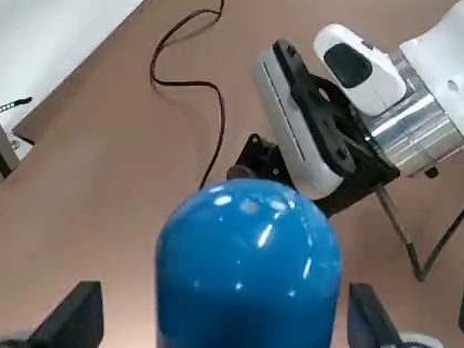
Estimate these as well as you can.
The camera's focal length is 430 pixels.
Relative to where the gripper currently aims, the lampshade at (249, 254) lies 0.3 inches to the right and 1.2 inches up.
The depth of the lampshade at (249, 254) is 4.2 inches.
